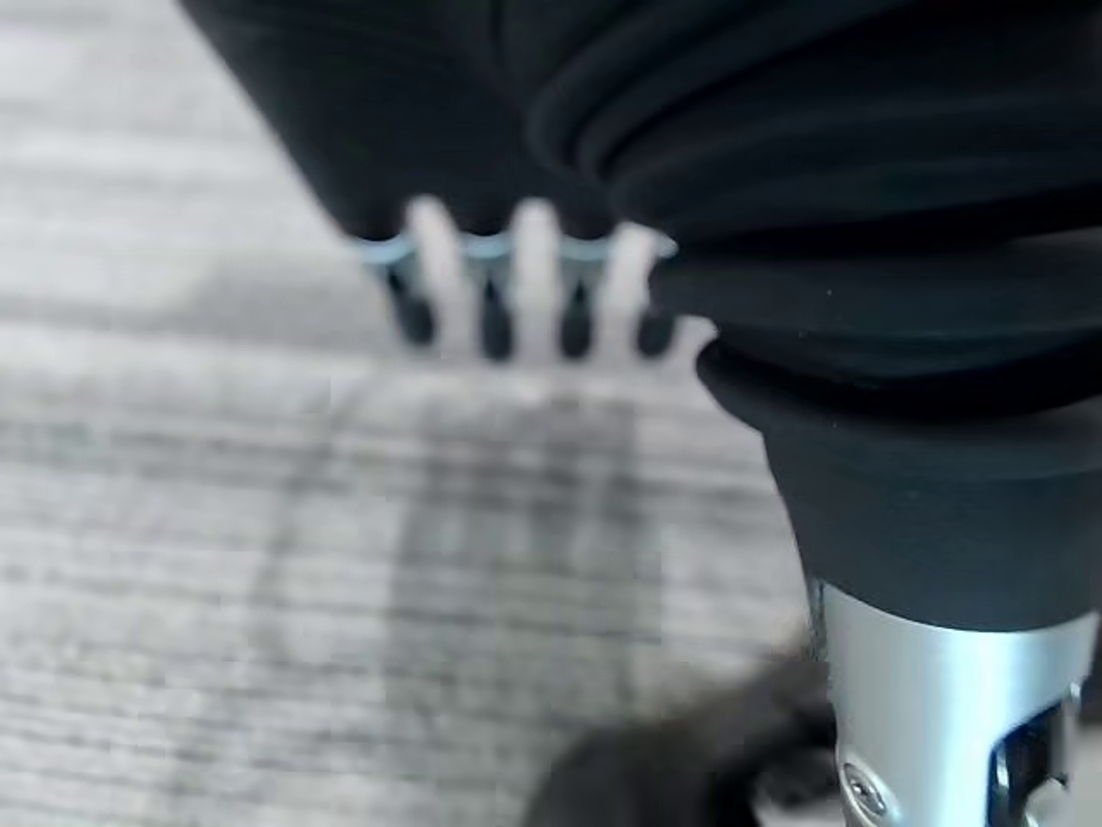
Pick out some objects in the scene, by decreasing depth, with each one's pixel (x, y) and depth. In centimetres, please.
black plastic part: [655, 336], 20.1 cm
black plastic part: [577, 324], 18.1 cm
black plastic part: [496, 319], 17.4 cm
black plastic part: [414, 312], 16.5 cm
black plastic part: [379, 107], 9.0 cm
black plastic part: [939, 552], 7.2 cm

